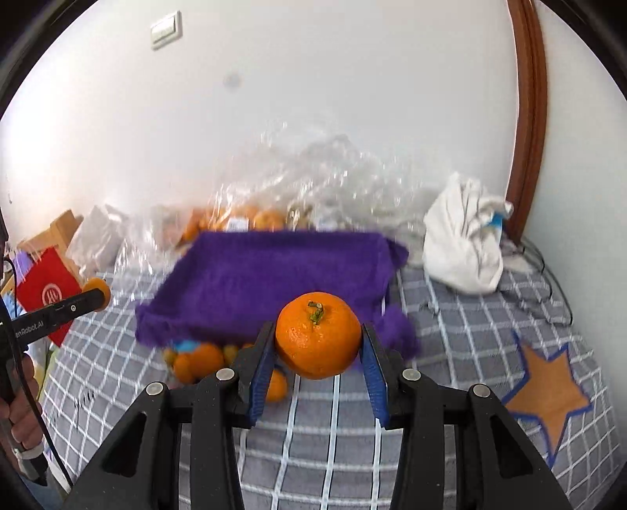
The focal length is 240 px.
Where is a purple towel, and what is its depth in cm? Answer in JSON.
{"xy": [234, 282], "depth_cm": 36.3}
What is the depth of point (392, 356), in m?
0.088
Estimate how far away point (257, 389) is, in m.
0.073
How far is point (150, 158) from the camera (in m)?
0.473
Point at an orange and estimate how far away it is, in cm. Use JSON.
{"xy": [318, 330], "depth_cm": 10.0}
